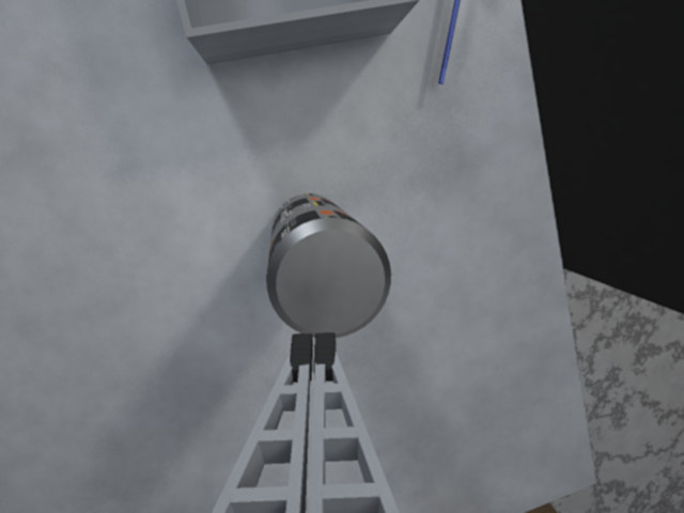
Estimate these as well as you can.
In this image, the depth of the can at pixel x=325, y=268 is roughly 159 millimetres.
By my estimate, pixel x=534, y=206 is 313 millimetres from the camera.
The distance between the lens and pixel x=487, y=63 is 282 millimetres.
The camera is separated from pixel x=633, y=180 by 616 millimetres.
The distance from the camera to pixel x=437, y=158 is 292 millimetres.
Measured from the camera, pixel x=370, y=53 is 268 millimetres away.
